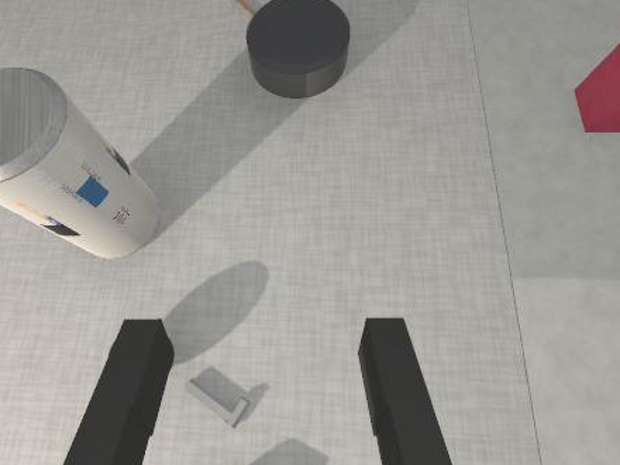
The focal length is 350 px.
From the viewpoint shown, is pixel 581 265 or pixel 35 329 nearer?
pixel 35 329

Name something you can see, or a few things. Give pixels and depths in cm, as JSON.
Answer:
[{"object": "hex key", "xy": [217, 403], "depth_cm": 21.4}, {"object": "can", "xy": [42, 161], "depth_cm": 15.2}]

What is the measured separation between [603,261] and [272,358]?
3.615 feet

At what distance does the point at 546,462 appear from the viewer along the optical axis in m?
0.817

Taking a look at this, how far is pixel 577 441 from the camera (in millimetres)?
836

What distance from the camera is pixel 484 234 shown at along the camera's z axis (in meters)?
0.268

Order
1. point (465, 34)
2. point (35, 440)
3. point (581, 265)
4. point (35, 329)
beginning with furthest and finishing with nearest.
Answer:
point (581, 265), point (465, 34), point (35, 329), point (35, 440)

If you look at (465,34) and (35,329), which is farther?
(465,34)

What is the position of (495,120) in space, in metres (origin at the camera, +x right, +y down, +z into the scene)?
(0.560, -0.339, 1.157)

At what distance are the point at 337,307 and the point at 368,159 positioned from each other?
0.122 m

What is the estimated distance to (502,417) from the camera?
0.223 metres

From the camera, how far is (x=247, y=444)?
21.2 centimetres

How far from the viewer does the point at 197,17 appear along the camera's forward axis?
0.346 metres

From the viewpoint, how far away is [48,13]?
1.143 feet

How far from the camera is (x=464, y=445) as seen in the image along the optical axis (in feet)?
0.710

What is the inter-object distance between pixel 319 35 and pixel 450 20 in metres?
0.136

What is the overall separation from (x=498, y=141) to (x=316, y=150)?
1024 mm

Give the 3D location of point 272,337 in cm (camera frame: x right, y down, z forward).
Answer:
(-2.7, 7.3, 23.7)
